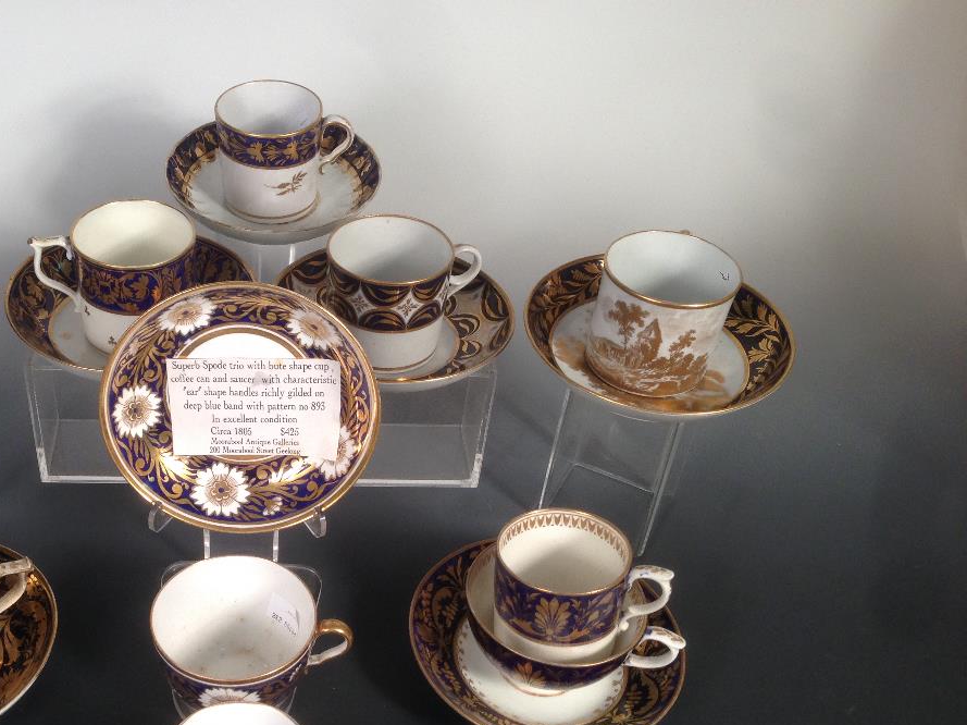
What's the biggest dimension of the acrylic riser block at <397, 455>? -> Roughly 247 millimetres.
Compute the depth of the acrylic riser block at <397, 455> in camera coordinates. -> Somewhere near 1061 millimetres.
